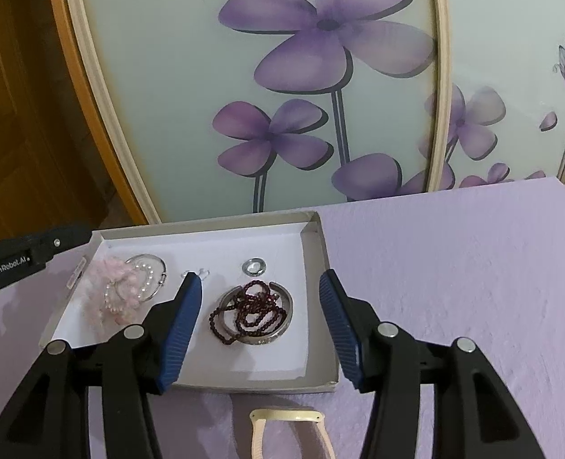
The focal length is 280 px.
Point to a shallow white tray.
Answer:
(320,257)

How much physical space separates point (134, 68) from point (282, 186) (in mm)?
474

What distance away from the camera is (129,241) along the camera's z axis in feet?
1.08

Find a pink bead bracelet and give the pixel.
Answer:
[106,297]

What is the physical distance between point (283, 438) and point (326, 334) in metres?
0.09

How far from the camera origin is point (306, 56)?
1.629ft

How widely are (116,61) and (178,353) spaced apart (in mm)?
662

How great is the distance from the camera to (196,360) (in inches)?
8.39

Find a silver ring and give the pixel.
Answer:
(255,267)

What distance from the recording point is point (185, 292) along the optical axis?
0.335 ft

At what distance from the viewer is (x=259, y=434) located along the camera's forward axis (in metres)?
0.14

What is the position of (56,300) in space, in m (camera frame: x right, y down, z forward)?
(-0.294, 0.102, 0.269)

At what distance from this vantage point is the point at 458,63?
504 mm

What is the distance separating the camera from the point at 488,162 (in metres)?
0.71

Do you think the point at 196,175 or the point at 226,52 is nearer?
the point at 226,52

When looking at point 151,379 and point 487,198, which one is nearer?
point 151,379

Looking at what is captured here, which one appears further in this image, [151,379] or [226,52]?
[226,52]

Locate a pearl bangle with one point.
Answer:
[147, 279]

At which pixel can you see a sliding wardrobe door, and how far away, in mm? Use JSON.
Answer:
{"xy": [307, 50], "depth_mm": 488}

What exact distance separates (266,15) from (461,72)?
507 millimetres

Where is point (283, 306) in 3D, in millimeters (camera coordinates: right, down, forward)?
(1, 71, 248)

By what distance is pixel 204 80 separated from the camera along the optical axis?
521 mm

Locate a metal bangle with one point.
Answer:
(264,340)
